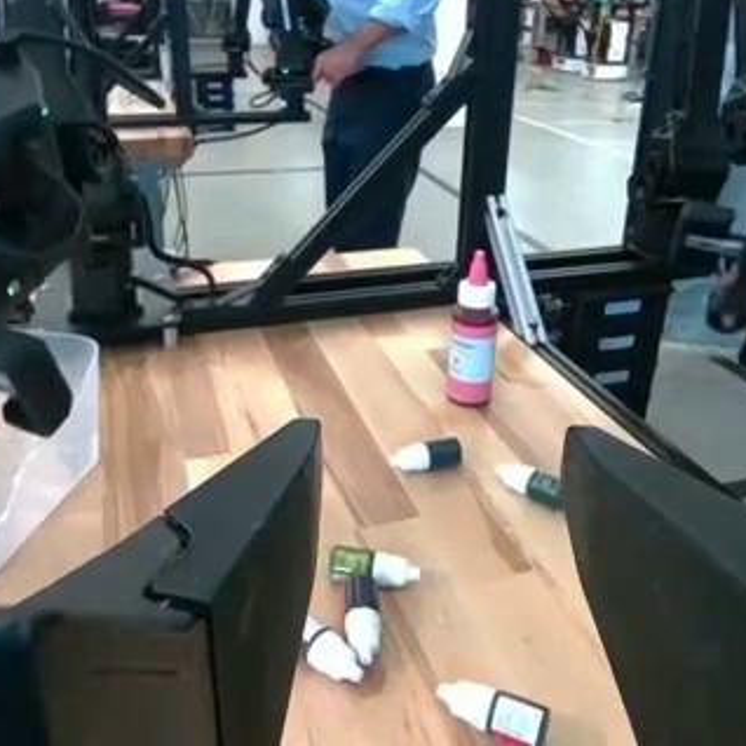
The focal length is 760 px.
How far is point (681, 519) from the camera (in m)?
0.07
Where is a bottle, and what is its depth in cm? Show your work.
Pixel: (472, 320)
Endpoints: (468, 405), (477, 252)
Apparent span = sqrt((477 - 468)**2 + (405 - 252)**2) = 153 px
True span ~ 12.1 cm
Depth = focal length * true span / apparent span = 760 * 12.1 / 153 = 60.1 cm
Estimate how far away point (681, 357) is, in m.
2.75
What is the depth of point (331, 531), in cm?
46.4
